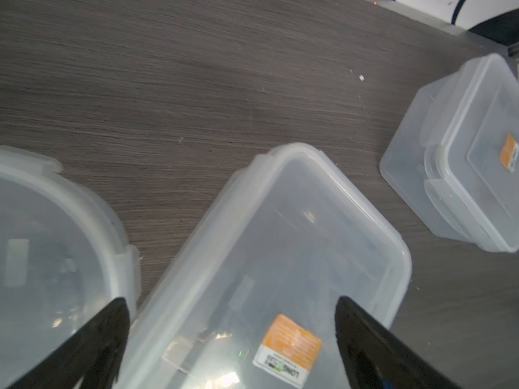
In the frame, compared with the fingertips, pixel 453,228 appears higher.
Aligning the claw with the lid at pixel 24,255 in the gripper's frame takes 0.17 m left and 0.04 m down.
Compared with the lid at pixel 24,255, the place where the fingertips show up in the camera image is lower.
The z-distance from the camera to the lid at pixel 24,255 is 0.18 m.
